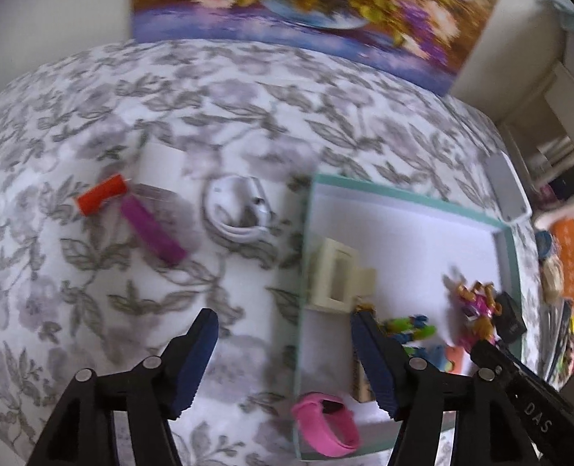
which one closer to camera, the spot at pixel 390,250 or the spot at pixel 147,188?
The spot at pixel 147,188 is the nearer one.

Can you tell if the spot at pixel 342,168 is more than 40 centimetres away from the camera?
No

Where along the depth axis is the spot at pixel 367,298, counting from the camera? No need to be exact.
The depth is 20 centimetres.

How far away does the spot at pixel 345,164 sit from the point where this was shot? No need to be exact.
25 centimetres or so.

The spot at pixel 413,271 is how far from the camera? No need to be exact.
Looks like 22 centimetres.

Judging from the image, how far is the spot at pixel 192,233 from the spot at pixel 390,250? No need to be exact.
The distance is about 18 centimetres.

